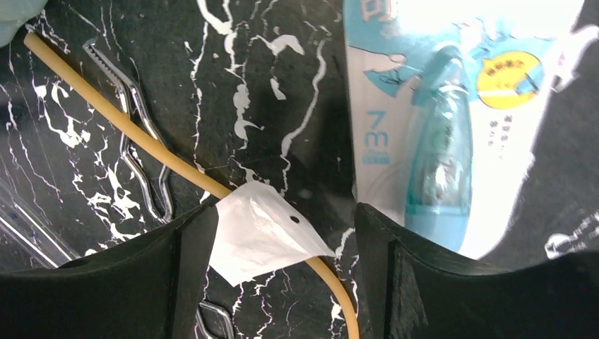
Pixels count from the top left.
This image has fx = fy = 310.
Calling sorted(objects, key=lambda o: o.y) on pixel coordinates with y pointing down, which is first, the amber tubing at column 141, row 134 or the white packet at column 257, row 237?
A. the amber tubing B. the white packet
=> A
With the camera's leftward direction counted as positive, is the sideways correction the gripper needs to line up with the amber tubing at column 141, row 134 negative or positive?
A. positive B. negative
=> A
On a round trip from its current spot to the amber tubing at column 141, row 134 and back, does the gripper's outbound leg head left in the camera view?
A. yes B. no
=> A
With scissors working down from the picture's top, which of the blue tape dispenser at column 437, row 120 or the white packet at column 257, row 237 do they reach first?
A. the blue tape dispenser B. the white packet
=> A
